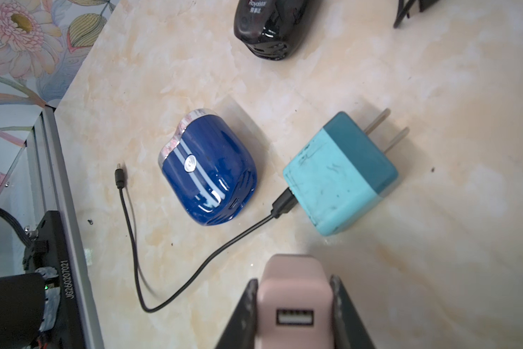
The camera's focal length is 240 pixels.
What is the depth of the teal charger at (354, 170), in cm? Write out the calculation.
Actual size ≈ 4.1 cm
Edge pixels: (317, 133), (382, 199)
Size in the image = √((382 - 317)² + (199 - 133)²) = 93 px
Distance from the camera = focal length · actual size / size in the image = 240 · 4.1 / 93 = 10.6 cm
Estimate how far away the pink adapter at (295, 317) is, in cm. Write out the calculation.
Actual size ≈ 2.4 cm
Edge pixels: (257, 317), (332, 318)
Size in the image = √((332 - 257)² + (318 - 317)²) = 75 px
Distance from the camera = focal length · actual size / size in the image = 240 · 2.4 / 75 = 7.7 cm
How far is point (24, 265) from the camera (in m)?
0.265
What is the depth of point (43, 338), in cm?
22.6
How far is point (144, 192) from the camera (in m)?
0.220
